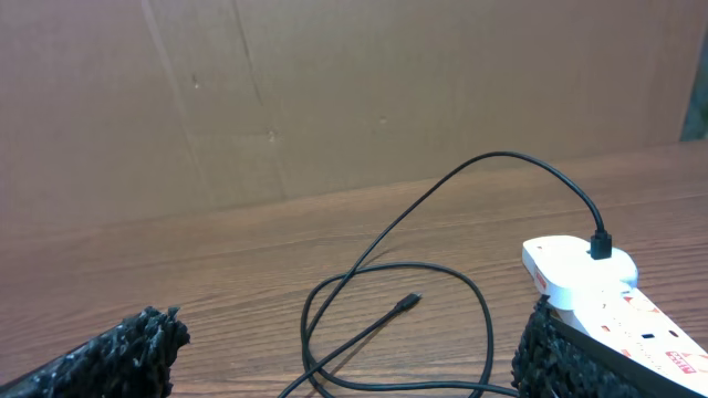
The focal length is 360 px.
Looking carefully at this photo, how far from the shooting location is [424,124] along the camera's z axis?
0.590 meters

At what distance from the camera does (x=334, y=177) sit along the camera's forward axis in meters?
0.637

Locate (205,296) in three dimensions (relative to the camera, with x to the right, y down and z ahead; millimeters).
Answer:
(-176, 121, 433)

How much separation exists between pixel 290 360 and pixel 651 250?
375 mm

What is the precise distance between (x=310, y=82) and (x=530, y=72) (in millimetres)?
341

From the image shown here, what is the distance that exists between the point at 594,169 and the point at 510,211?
0.179 m

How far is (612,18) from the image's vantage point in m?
0.511

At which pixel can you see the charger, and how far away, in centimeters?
(580,272), 28.3 centimeters

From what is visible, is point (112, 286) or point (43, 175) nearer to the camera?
point (112, 286)

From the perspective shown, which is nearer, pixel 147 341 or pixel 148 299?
pixel 147 341

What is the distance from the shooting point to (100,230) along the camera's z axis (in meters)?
0.688

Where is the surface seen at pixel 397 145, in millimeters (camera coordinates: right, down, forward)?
(79, -88, 607)

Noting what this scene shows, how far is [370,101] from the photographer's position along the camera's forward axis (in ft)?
1.901

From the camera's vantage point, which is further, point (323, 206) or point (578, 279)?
point (323, 206)

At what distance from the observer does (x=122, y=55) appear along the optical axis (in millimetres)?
574

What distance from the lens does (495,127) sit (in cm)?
58.5

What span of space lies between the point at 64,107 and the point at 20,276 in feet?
0.947

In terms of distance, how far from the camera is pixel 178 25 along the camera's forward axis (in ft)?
1.809
